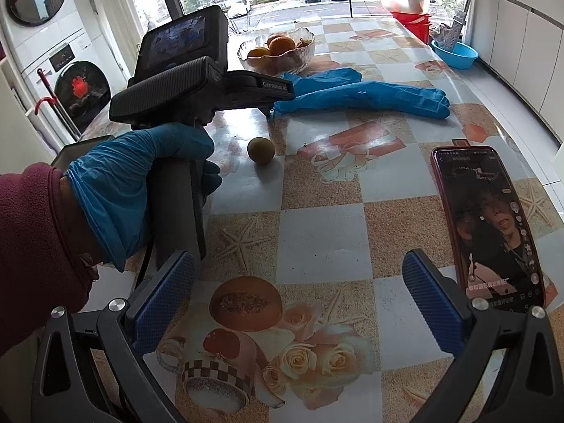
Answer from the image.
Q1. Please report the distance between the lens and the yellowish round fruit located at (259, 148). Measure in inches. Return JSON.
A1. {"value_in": 9.1}

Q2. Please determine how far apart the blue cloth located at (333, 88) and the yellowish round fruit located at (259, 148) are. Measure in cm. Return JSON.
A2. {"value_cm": 11.1}

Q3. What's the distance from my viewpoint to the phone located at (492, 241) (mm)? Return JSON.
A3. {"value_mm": 134}

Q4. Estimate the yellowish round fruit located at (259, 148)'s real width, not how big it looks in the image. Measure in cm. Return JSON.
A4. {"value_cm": 2.6}

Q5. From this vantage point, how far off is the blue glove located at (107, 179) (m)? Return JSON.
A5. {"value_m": 0.103}

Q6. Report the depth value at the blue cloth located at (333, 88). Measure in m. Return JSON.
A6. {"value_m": 0.264}

